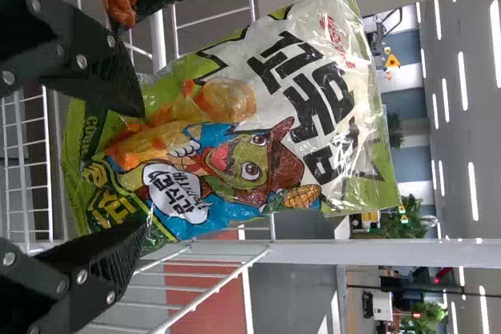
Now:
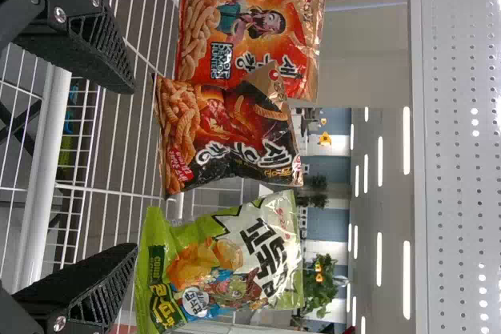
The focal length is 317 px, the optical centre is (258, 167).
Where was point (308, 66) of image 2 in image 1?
out of view
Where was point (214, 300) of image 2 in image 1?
[211, 188]
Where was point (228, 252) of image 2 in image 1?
[222, 94]
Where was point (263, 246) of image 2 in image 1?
[299, 77]
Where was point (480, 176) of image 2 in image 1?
out of view
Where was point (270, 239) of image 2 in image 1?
[312, 66]
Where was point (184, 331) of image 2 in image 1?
[193, 259]
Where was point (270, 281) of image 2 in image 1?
[323, 149]
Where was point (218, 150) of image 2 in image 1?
out of view
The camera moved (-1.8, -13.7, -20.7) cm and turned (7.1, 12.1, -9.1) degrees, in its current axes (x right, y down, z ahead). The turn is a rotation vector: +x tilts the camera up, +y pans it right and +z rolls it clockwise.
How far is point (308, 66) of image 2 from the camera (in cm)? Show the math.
Match in image 1: out of view, so can't triangulate
Depth by eye: about 45.8 cm
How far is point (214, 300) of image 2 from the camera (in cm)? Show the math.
Match in image 1: (211, 188)
Lens distortion: small
With the camera's turn undone = (211, 188) rotated by (-7.1, -12.1, 9.1) degrees = (132, 216)
Disparity in y = 216 - 300 = -84 px
Pixels from centre = 216 - 167 = 49 px
Depth = (focal length * move down - pixels from centre * move ahead) / disparity = (317 * (-13.7) - 49 * (-20.7)) / (-84) = (-4342.9 - (-1014.3)) / (-84) = -3328.6 / (-84) = 39.6 cm
